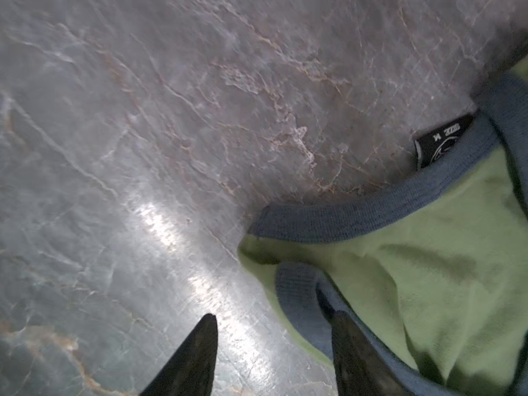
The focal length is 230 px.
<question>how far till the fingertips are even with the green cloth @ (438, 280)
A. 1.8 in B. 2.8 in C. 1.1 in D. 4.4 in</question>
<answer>A</answer>
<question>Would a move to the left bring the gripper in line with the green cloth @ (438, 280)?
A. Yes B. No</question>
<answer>B</answer>
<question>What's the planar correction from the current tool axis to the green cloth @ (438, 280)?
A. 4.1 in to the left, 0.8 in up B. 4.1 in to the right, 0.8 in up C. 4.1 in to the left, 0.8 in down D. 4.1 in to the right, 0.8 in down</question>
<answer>D</answer>
